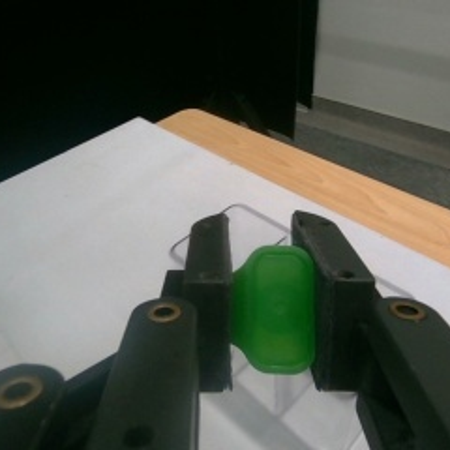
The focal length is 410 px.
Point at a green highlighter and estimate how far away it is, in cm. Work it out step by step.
Pixel: (272, 332)
Edges: (272, 246), (272, 372)
Apparent size = 372 - 246 = 126 px
True size ≈ 2.6 cm
Distance = focal length · true size / apparent size = 410 · 2.6 / 126 = 8.5 cm
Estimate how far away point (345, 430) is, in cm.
25.3
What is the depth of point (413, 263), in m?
0.354
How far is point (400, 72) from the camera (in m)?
1.703
